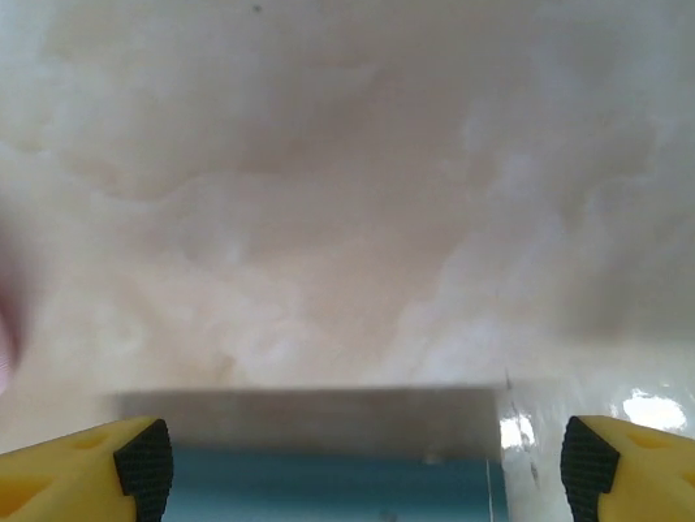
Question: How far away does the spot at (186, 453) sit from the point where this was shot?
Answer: Roughly 13.9 centimeters.

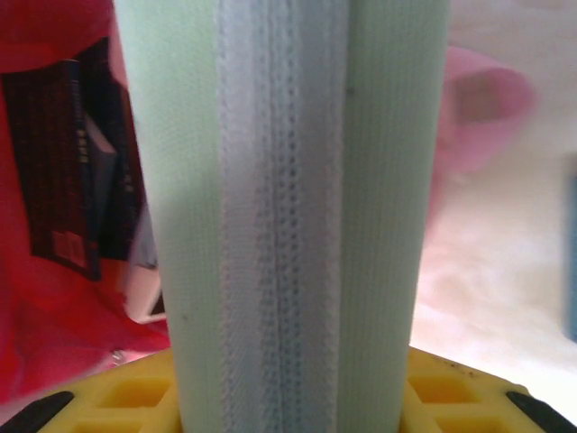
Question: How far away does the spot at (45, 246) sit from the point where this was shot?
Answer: Roughly 35.7 centimeters.

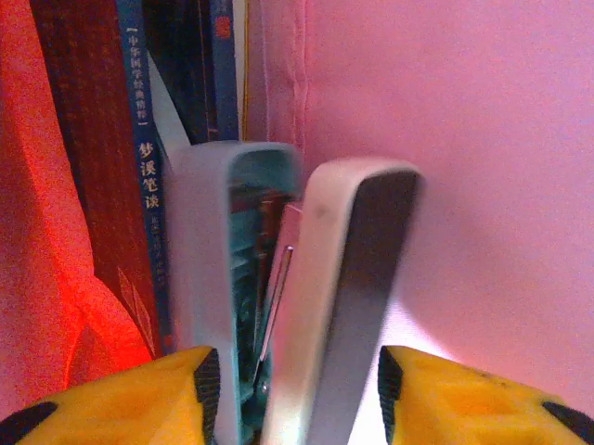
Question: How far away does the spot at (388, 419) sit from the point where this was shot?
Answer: Roughly 8.6 centimeters.

